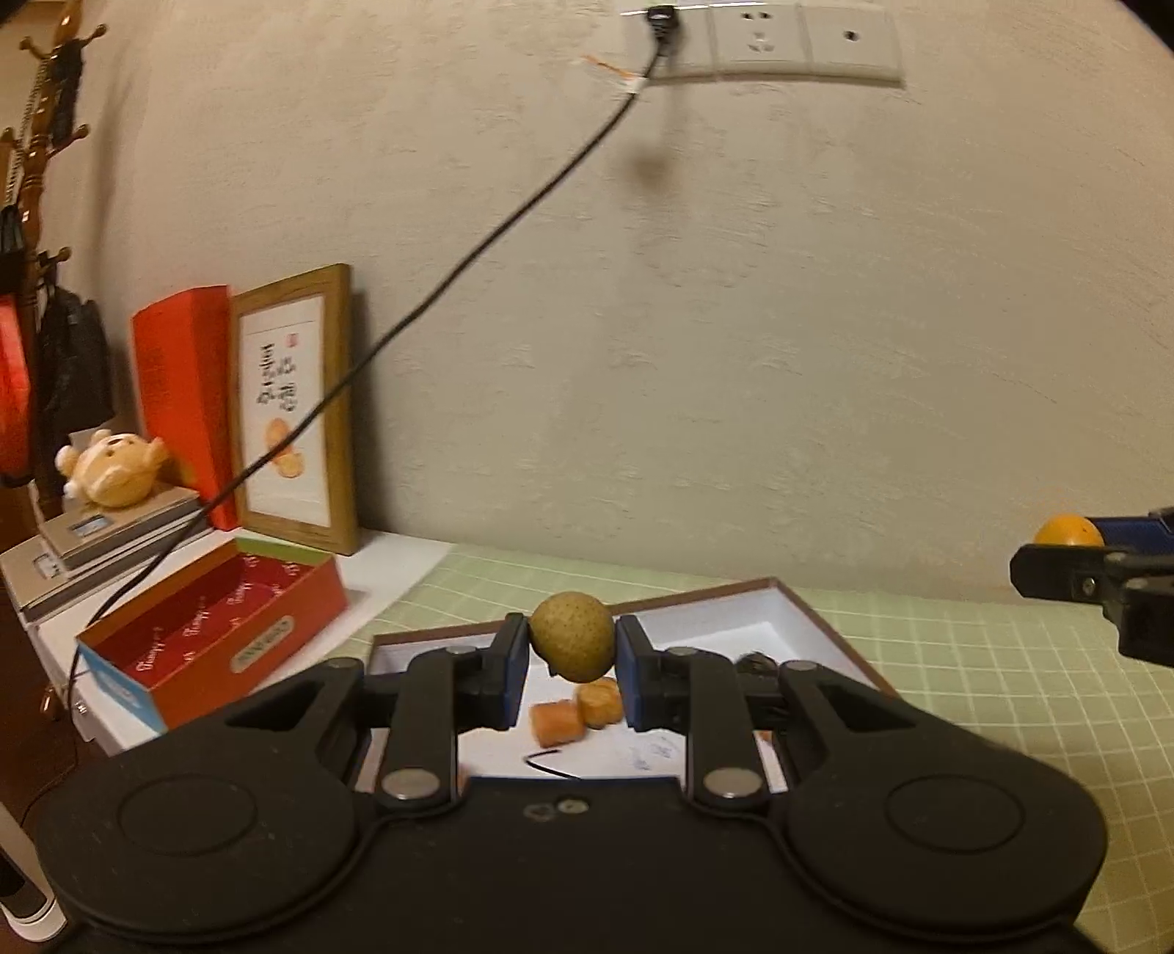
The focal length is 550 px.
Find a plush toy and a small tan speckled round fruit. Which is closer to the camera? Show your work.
Plush toy: pixel (116, 472), depth: about 60.3 cm
Small tan speckled round fruit: pixel (572, 634), depth: about 14.3 cm
Comparison: 14.3 < 60.3
Closer: small tan speckled round fruit
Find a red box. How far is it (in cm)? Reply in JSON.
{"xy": [181, 332], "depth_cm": 61.9}
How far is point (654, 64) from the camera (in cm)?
36.3
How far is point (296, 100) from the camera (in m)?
0.533
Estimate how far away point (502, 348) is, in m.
0.557
